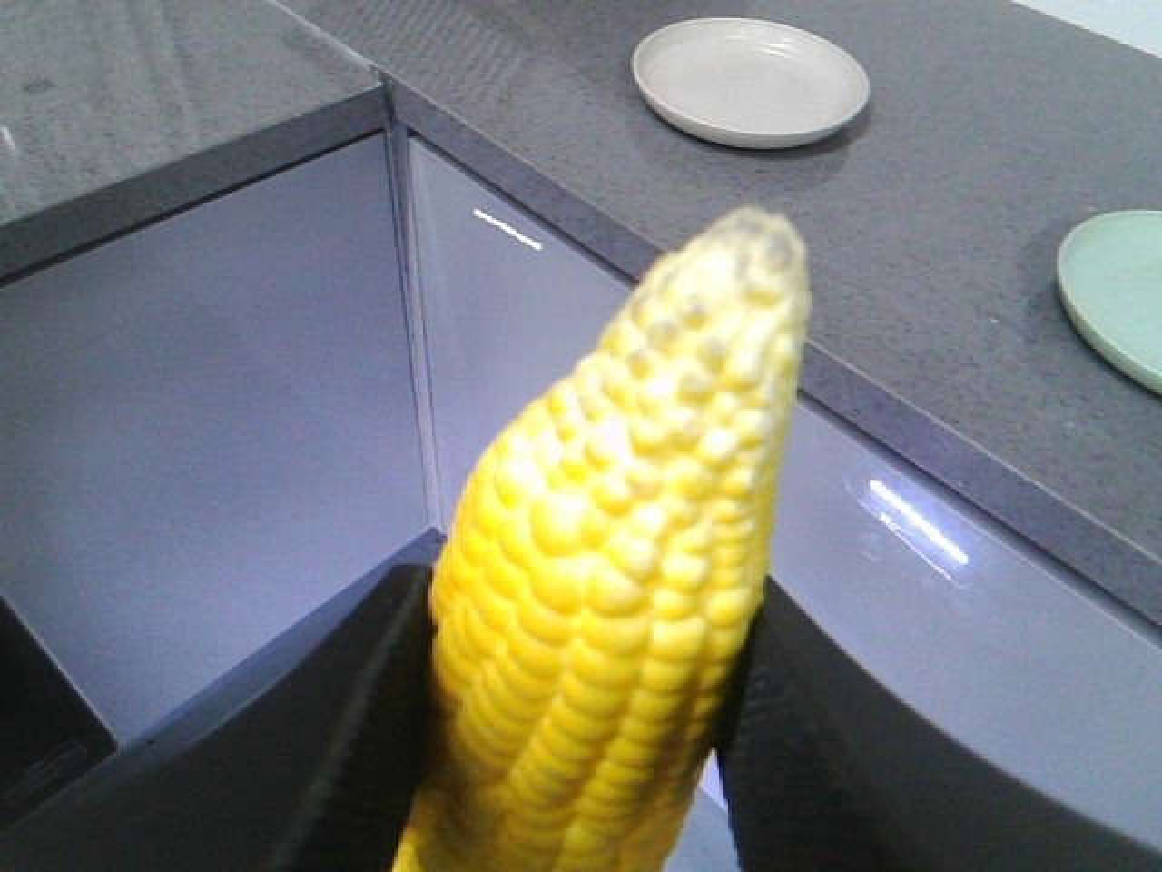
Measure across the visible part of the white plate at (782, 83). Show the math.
Actual span: about 19.4 cm
Edge pixels: (638, 83), (868, 83)
Span in pixels = 868 - 638 = 230 px
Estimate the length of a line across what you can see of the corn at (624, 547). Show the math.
Actual span: about 3.7 cm
Edge pixels: (454, 520), (766, 570)
Span in pixels = sqrt((766 - 454)^2 + (570 - 520)^2) = 316 px
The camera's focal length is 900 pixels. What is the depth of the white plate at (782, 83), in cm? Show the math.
Depth = focal length * actual span / span in pixels = 900 * 19.4 / 230 = 75.9 cm
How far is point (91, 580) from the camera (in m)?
0.906
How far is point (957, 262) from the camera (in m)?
0.641
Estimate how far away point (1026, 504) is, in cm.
52.2
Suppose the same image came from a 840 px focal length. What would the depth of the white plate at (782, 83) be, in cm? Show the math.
Depth = focal length * actual span / span in pixels = 840 * 19.4 / 230 = 70.9 cm
